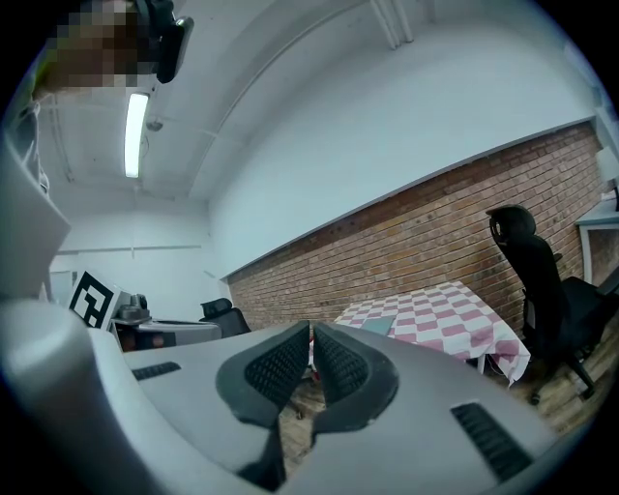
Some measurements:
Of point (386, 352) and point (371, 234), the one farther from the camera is point (371, 234).
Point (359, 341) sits 2.9 in from the camera.
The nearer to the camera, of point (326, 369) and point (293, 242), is point (326, 369).
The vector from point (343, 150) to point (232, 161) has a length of 78.8 in.
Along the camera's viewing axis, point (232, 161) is 81.0 in out.
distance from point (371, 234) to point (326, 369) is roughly 42.2 in
